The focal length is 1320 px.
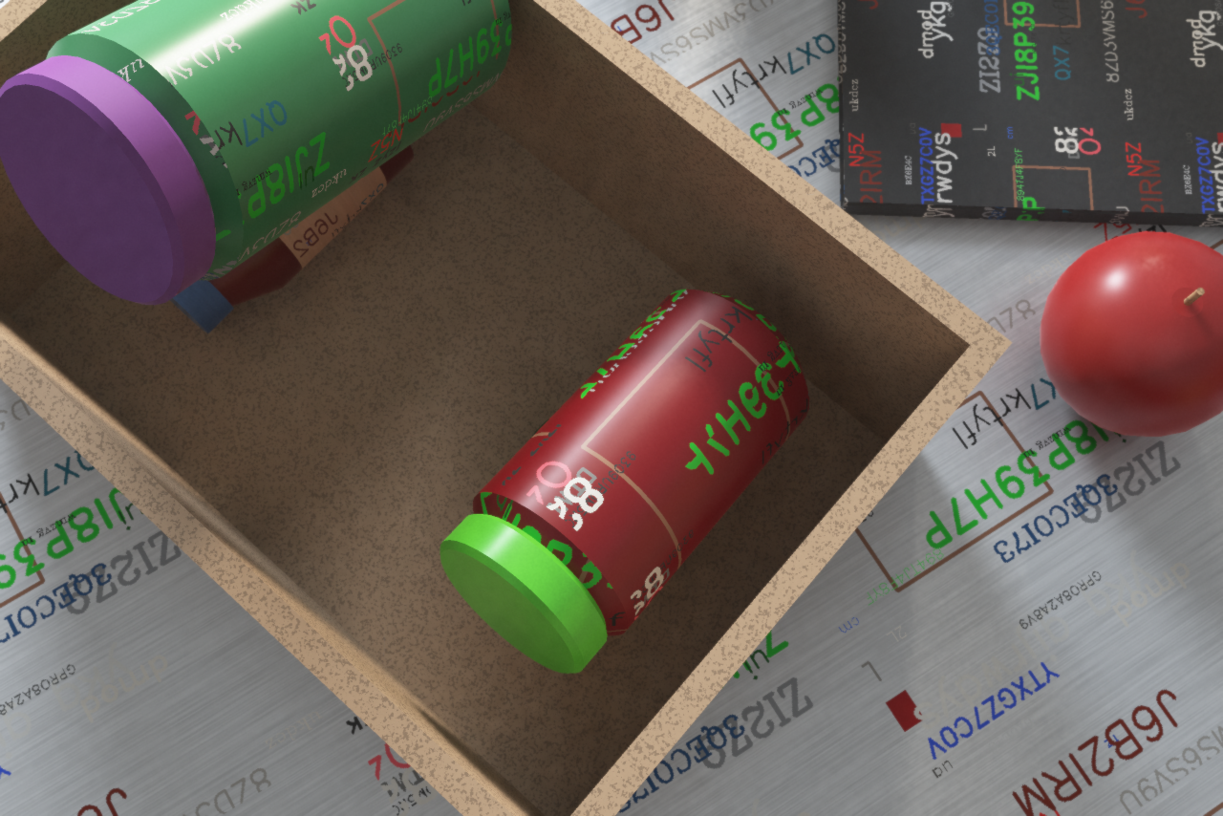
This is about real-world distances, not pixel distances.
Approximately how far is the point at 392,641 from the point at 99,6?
9.27 inches

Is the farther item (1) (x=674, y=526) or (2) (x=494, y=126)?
(2) (x=494, y=126)

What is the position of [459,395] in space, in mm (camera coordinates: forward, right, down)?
(498, -57, -5)

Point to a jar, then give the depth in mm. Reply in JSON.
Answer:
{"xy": [627, 478], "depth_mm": 392}

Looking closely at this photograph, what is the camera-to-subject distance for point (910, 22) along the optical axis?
21.04 inches

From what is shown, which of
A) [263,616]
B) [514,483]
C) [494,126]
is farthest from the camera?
[494,126]

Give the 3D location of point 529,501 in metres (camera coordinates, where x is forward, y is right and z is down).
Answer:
(0.387, -0.024, 0.027)

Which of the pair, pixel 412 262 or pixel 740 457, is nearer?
pixel 740 457

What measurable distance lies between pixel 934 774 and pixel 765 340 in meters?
0.170

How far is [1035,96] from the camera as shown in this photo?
52.6 cm

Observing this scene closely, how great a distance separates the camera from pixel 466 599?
42.1cm

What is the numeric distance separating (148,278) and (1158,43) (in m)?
0.405

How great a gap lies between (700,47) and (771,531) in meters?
0.203

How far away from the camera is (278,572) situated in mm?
452

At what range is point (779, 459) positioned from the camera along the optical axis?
49.2 centimetres

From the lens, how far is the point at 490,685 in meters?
0.469

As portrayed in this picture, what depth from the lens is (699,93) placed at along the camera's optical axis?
21.10 inches

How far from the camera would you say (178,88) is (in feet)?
1.074
